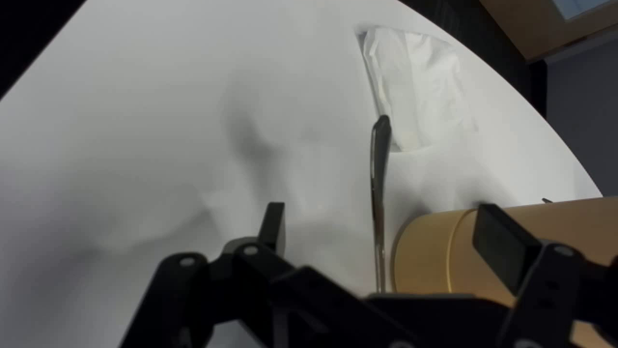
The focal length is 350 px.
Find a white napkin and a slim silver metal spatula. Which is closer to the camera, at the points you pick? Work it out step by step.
White napkin: at (413, 61), depth ≈ 31.3 cm
Slim silver metal spatula: at (380, 132), depth ≈ 16.1 cm
Comparison: 16.1 < 31.3
Closer to the camera: slim silver metal spatula
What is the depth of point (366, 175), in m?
0.263
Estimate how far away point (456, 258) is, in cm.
22.3
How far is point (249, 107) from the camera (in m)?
0.213
